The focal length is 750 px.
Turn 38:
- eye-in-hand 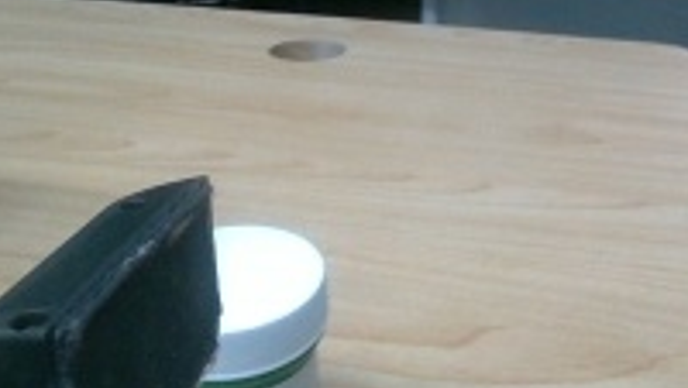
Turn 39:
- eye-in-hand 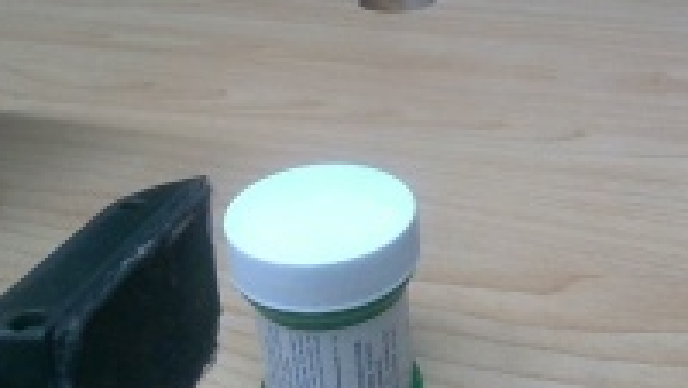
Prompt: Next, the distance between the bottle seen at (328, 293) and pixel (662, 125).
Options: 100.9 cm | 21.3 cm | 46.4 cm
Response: 21.3 cm

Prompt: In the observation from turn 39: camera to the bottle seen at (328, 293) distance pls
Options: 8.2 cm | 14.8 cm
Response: 14.8 cm

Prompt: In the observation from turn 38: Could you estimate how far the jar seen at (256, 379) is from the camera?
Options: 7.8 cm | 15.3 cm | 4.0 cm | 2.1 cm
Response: 15.3 cm

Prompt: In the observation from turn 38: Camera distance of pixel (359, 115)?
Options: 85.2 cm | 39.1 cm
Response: 39.1 cm

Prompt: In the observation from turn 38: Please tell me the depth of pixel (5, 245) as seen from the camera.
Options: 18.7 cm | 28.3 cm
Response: 28.3 cm

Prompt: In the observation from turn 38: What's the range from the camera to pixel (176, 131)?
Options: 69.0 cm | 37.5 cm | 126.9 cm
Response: 37.5 cm

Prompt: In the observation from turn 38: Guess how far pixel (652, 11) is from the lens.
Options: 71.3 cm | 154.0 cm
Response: 154.0 cm

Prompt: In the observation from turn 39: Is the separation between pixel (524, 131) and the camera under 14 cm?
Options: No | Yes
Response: No

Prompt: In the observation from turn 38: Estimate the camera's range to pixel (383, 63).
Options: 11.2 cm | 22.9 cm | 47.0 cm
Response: 47.0 cm

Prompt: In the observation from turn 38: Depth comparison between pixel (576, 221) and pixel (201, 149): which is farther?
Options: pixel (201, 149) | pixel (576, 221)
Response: pixel (201, 149)

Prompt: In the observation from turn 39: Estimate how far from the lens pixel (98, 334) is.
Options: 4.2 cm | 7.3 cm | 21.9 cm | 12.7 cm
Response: 7.3 cm

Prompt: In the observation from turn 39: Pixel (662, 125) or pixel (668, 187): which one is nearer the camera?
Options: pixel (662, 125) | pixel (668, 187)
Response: pixel (668, 187)

